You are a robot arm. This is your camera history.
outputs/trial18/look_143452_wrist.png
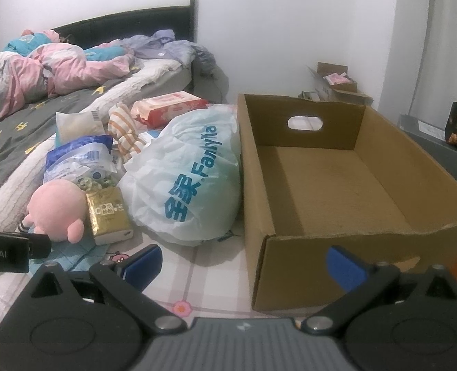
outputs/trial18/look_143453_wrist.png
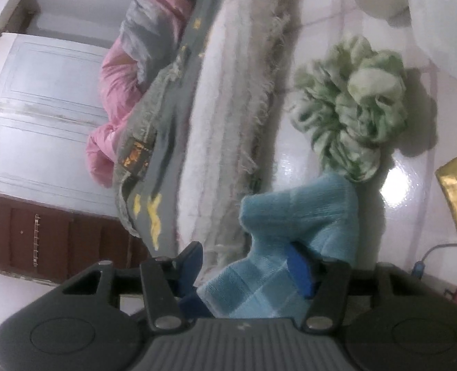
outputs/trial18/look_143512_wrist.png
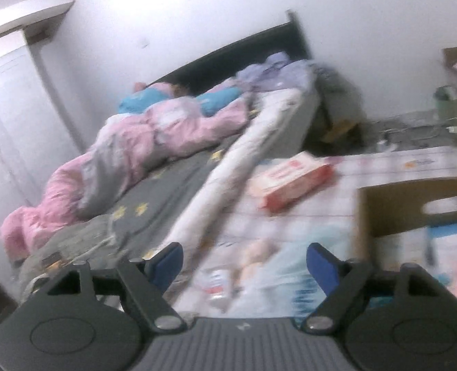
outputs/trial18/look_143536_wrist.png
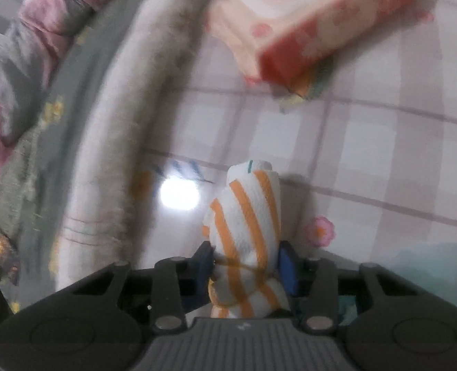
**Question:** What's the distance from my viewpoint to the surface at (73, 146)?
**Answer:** 0.270 meters

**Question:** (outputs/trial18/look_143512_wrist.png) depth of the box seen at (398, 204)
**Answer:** 0.305 meters

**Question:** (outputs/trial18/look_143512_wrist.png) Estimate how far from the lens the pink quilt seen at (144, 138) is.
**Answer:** 1.179 meters

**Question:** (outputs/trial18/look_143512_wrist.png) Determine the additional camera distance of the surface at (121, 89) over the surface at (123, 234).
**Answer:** 2.161 meters

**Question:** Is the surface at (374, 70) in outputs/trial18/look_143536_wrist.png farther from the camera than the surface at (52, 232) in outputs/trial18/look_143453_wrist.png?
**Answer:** no

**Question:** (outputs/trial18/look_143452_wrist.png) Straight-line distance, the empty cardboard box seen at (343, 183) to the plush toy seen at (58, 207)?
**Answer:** 0.443 meters

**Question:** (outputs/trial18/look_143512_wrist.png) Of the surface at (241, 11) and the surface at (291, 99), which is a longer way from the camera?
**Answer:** the surface at (241, 11)

